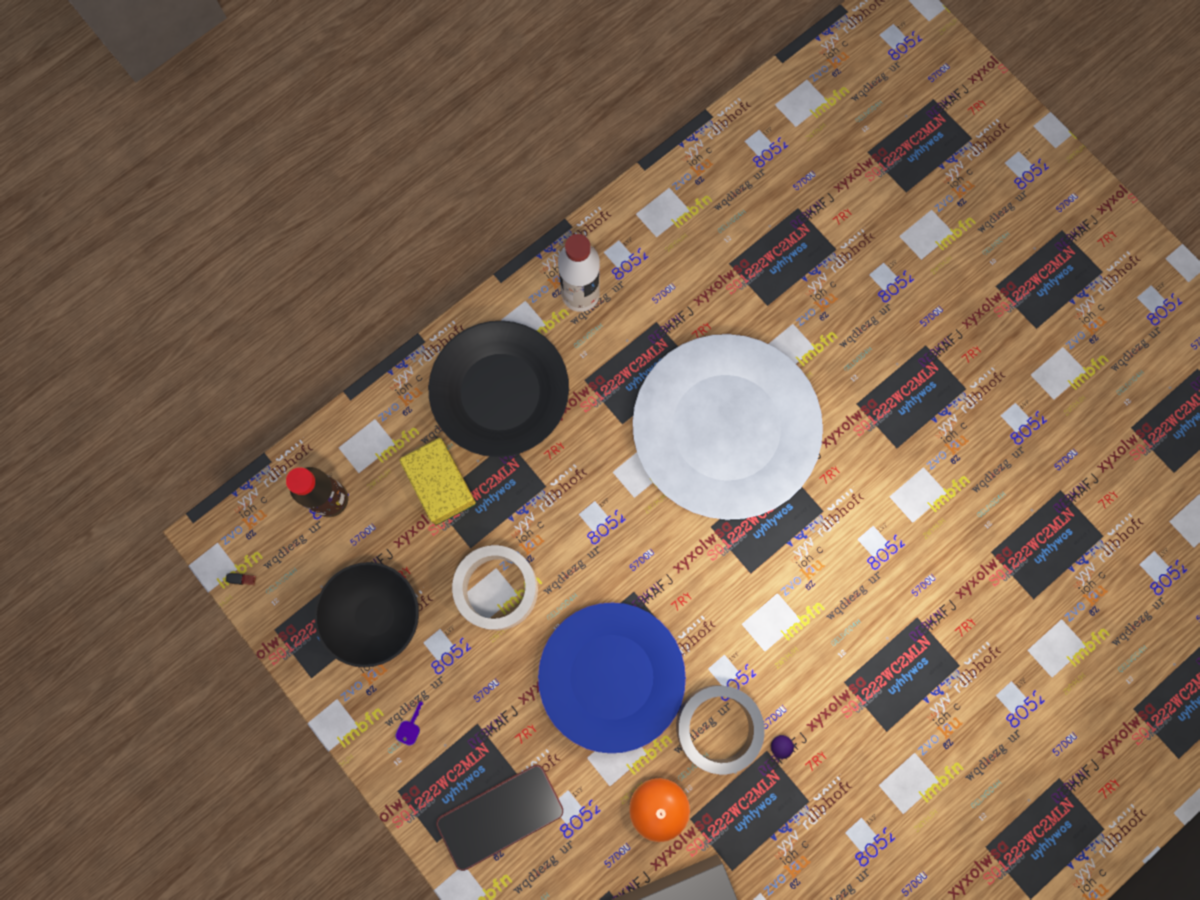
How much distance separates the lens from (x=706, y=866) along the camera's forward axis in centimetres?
122.2

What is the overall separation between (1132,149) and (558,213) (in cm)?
120.0

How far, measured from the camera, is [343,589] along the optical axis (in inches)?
51.47

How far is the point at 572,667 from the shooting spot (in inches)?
51.32

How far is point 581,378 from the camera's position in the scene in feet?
4.527

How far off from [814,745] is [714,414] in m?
0.426

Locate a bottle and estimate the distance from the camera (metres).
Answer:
[317, 491], 1.234 metres

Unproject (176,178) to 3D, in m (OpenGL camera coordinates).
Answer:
(-0.875, 0.561, -2.198)

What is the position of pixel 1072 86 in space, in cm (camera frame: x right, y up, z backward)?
(99.4, 76.5, -223.7)

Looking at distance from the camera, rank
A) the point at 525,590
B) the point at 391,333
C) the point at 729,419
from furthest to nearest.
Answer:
the point at 391,333 > the point at 729,419 > the point at 525,590

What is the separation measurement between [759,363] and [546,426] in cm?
28.7

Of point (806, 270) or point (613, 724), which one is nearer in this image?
point (613, 724)

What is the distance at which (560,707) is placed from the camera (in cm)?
128.7

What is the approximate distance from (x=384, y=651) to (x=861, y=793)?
23.66 inches

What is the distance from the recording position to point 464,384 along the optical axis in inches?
54.10

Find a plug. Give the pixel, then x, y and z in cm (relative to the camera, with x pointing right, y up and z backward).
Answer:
(240, 579), at (-44.5, -16.0, -131.6)

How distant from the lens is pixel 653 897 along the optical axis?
1.197 metres

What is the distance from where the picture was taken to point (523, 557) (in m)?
1.286
